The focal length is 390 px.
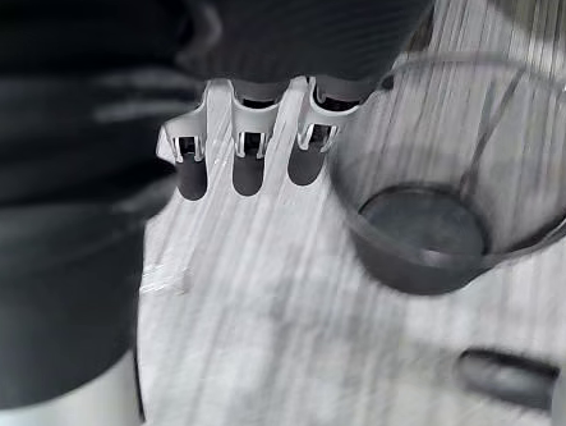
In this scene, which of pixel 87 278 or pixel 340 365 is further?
pixel 340 365

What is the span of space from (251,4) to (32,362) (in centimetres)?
6.4

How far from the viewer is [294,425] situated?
1.707ft

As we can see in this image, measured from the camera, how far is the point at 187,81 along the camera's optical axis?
64mm

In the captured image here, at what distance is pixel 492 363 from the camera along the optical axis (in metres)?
0.52

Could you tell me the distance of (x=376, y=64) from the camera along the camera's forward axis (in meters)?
0.09

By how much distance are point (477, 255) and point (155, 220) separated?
0.50m

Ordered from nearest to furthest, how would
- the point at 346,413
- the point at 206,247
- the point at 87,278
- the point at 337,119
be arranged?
the point at 87,278 < the point at 337,119 < the point at 346,413 < the point at 206,247

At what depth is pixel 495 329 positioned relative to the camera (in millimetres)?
543

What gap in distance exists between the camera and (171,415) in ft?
1.78

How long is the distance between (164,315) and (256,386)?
7.07 inches

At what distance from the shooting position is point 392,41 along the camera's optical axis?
0.259ft

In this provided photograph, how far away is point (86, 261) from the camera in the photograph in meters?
0.05

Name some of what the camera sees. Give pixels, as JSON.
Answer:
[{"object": "small dark mesh bin", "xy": [465, 196]}]

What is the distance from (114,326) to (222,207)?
1.966 feet

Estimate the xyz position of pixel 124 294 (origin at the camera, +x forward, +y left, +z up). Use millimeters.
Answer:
(61, 26, -14)

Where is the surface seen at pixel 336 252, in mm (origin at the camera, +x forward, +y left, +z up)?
(597, -78, -59)

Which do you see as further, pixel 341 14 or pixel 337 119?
pixel 337 119
